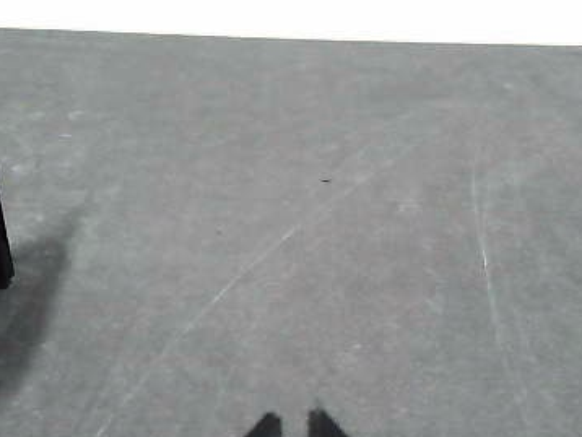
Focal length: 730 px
How far is the point at <415, 168> from where the picture was taken, in millimeters? Digits only.
489
Which one is closer to the lens, the point at <109, 306> or the point at <236, 52>, in this image?
point at <109, 306>
Who's farther from the camera here, the point at <452, 263> or the point at <454, 350>?
point at <452, 263>
Tell me how far into the scene the point at <456, 112> sits, measured from the camera. Measure in millimeters. Digits only.
579
Please compute the straight-line distance between the point at <174, 129> and the point at <236, 52>. Measure in millimeters. Digits only.
180
How far is the point at <174, 129> from me, looking through this camera, in millimeters? Digits only.
521
need distance the point at <452, 263> to the point at <109, 306>
Measure in millimeters. Digits only.
178
I want to know how far the point at <454, 350> is from the point at <456, 112>. Measure in millimeters. Digits only.
295
